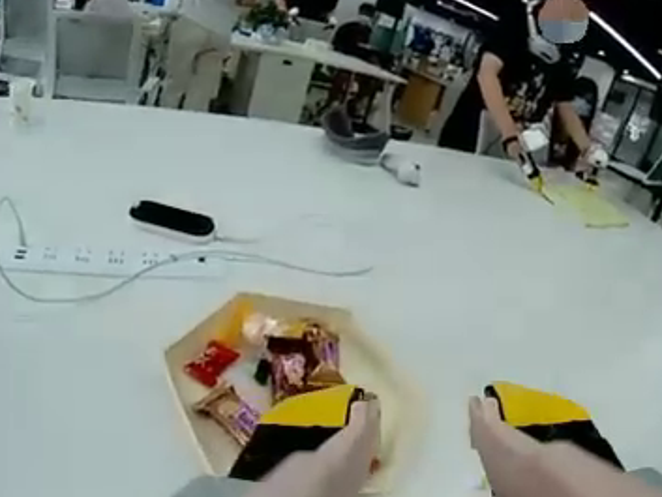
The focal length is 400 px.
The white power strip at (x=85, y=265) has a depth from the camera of 38 centimeters.
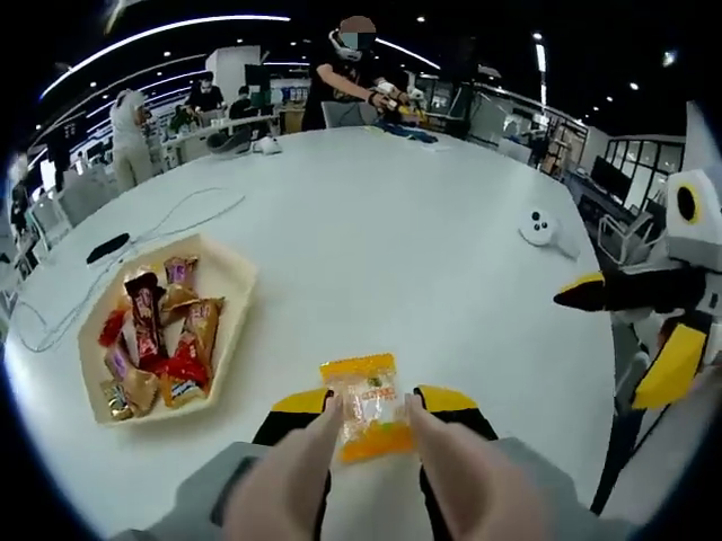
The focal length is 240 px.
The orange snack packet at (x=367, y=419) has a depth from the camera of 12 centimeters.
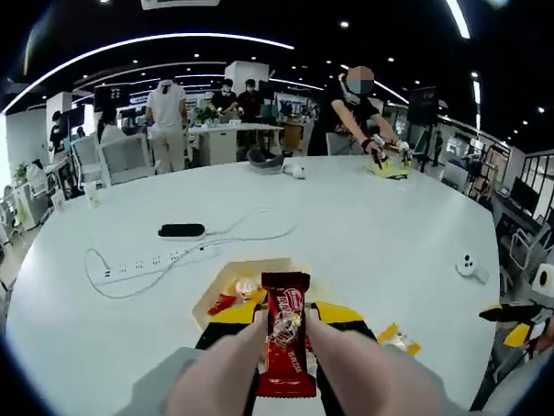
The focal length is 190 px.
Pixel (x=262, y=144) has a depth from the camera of 370 centimeters.
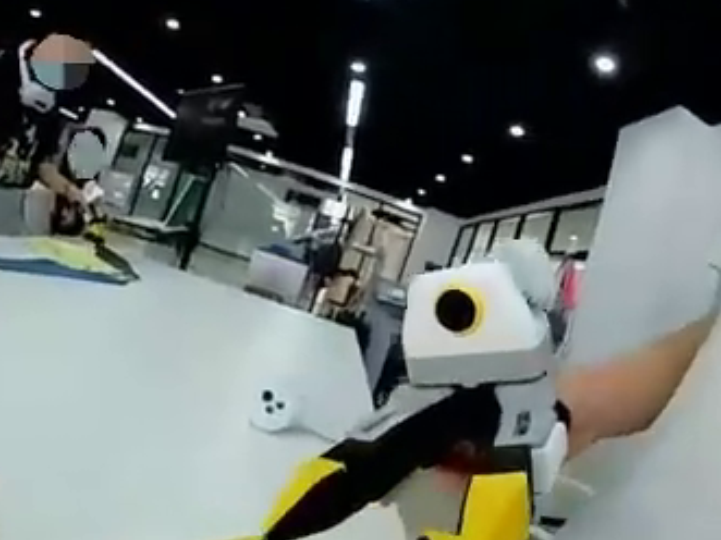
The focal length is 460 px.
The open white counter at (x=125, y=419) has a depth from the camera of 45 centimeters.
